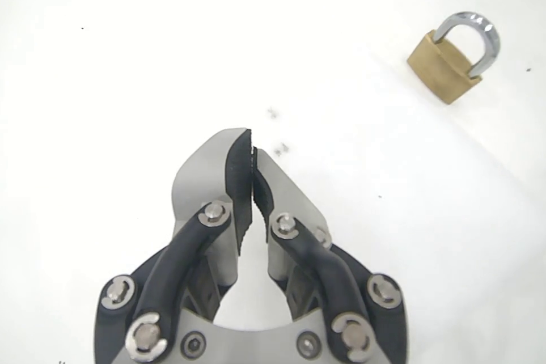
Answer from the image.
Input: What would you say the width of the padlock is? Round it.
Output: My estimate is 0.06 metres.
